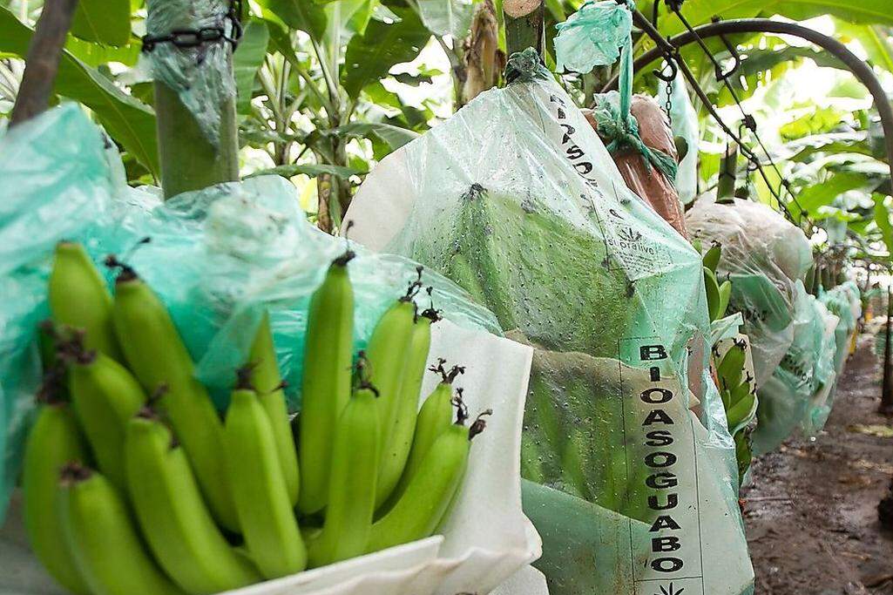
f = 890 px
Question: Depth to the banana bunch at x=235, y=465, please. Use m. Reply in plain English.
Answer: Maybe 0.623 m.

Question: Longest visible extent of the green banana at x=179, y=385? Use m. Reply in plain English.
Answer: I'd say 0.213 m.

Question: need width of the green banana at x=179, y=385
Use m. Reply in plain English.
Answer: About 0.034 m.

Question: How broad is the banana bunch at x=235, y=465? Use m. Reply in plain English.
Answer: About 0.325 m, judging by the image.

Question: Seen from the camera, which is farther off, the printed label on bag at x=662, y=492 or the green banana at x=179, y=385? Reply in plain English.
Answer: That's the printed label on bag.

